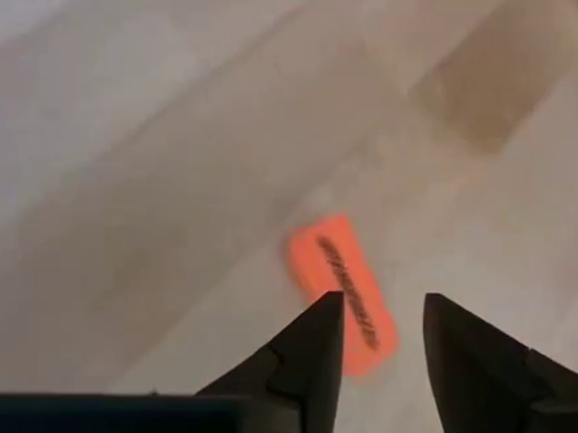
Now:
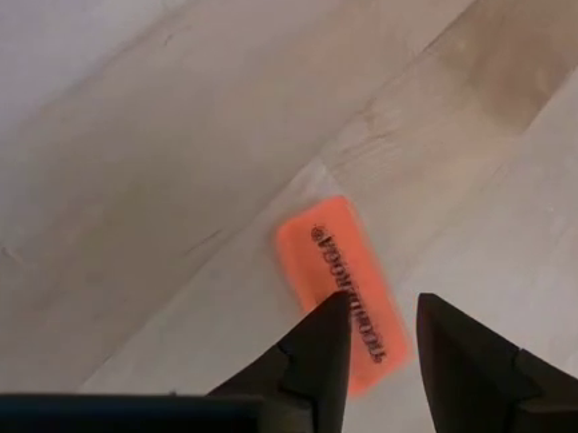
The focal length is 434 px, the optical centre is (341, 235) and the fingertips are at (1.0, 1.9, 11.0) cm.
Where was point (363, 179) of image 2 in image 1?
[360, 200]
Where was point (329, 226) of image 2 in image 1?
[332, 237]
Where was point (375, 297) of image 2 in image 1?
[371, 294]
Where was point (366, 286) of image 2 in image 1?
[363, 286]
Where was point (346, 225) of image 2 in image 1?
[346, 237]
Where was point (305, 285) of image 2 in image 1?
[312, 285]
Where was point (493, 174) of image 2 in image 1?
[469, 194]
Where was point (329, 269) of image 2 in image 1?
[331, 272]
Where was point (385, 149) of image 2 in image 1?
[377, 175]
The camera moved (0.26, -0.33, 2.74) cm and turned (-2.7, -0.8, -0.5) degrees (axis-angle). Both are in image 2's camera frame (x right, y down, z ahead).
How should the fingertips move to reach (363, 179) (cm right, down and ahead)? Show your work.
In image 1: (360, 200)
Lens distortion: small
Without the rotation = (360, 200) rotated by (2.7, 0.8, 0.5) degrees = (367, 179)
Shift in x = 367 - 363 = 4 px, too small to triangulate
Estimated depth ≈ 12.8 cm
Right of the camera = (x - centre x) · depth / focal length = (363 - 341) · 12.8 / 434 = 0.6 cm
Down from the camera = (y - centre y) · depth / focal length = (179 - 235) · 12.8 / 434 = -1.7 cm
From the fingertips = (right, down, depth) - fingertips = (0.6, -1.7, 12.8) - (1.0, 1.9, 11.0) = (-0.4, -3.6, 1.8) cm
Is that point where the fingertips would close? no
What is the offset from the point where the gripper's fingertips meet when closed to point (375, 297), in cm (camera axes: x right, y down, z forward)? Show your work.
In image 1: (371, 294)
Lens distortion: small
Without the rotation = (371, 294) rotated by (2.7, 0.8, 0.5) degrees = (376, 274)
Shift in y = 274 - 297 = -23 px
Pixels from centre = 274 - 235 = 39 px
Depth = (focal length · move down - pixels from centre · move ahead) / shift = (434 · (-0.33) - 39 · 2.74) / (-23) = (-143.22 - 106.86) / (-23) = -250.08 / (-23) = 10.9 cm
Right of the camera = (x - centre x) · depth / focal length = (375 - 341) · 10.9 / 434 = 0.9 cm
Down from the camera = (y - centre y) · depth / focal length = (297 - 235) · 10.9 / 434 = 1.6 cm
From the fingertips = (right, down, depth) - fingertips = (0.9, 1.6, 10.9) - (1.0, 1.9, 11.0) = (-0.1, -0.3, -0.1) cm
Is that point where the fingertips would close? yes
